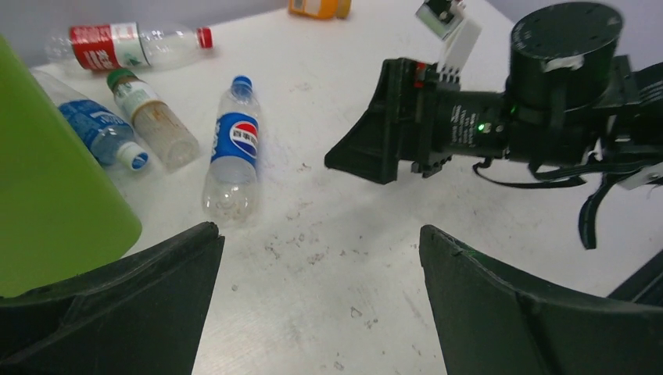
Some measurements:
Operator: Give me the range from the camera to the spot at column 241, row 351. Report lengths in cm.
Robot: 36.0 centimetres
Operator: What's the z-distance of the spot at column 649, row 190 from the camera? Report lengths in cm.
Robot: 53.4 centimetres
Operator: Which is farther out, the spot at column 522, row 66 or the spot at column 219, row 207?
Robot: the spot at column 219, row 207
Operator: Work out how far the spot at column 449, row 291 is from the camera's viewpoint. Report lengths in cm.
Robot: 11.0 centimetres
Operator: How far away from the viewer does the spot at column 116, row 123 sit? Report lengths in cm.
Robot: 42.8 centimetres
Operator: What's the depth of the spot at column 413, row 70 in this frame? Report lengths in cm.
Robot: 26.7 centimetres
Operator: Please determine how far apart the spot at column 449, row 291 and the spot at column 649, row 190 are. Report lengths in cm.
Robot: 63.5 centimetres
